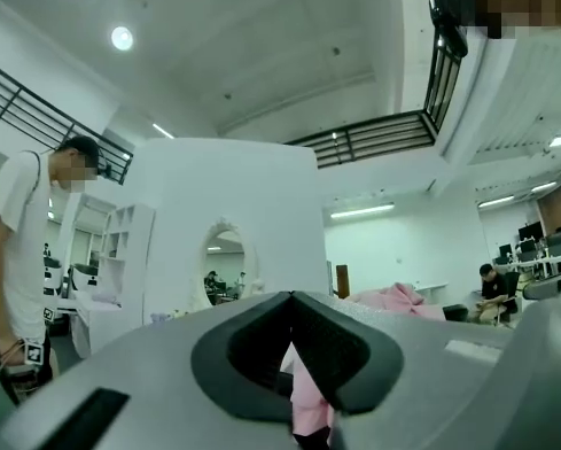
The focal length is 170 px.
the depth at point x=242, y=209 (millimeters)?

Depth: 1292 millimeters.

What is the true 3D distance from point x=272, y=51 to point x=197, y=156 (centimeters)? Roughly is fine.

Estimated: 410 centimeters.

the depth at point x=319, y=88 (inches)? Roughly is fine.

About 169 inches.

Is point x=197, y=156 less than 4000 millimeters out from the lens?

Yes

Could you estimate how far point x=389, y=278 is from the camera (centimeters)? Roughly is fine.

Approximately 310 centimeters.

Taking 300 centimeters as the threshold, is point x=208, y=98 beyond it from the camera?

Yes

